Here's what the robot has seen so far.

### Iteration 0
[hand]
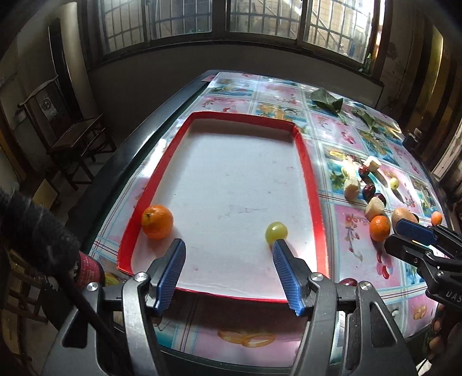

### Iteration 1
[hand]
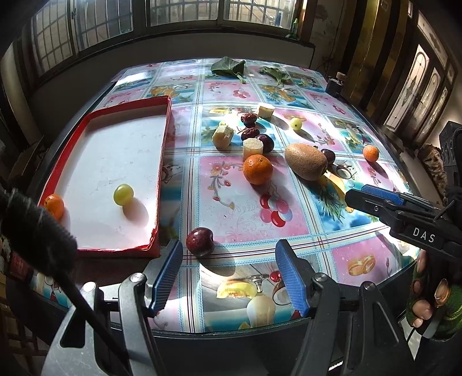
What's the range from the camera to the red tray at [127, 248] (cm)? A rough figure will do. 13
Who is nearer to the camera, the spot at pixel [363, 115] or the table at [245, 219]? table at [245, 219]
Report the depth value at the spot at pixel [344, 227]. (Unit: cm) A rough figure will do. 19
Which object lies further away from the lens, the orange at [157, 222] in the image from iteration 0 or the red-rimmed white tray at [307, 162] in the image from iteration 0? red-rimmed white tray
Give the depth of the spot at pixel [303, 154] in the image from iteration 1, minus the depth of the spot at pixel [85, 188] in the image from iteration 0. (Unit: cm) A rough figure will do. -92
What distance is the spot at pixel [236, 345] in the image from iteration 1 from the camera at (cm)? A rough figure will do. 11
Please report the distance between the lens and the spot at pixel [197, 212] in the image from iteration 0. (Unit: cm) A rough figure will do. 21
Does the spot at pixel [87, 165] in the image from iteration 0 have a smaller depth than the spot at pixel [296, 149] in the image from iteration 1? No
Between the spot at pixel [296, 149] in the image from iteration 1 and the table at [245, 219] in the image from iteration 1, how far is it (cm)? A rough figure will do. 12
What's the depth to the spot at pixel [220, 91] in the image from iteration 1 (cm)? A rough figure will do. 37
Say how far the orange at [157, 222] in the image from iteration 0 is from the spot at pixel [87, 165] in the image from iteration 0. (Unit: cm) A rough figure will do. 179
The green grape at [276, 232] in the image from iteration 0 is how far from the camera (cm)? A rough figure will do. 17
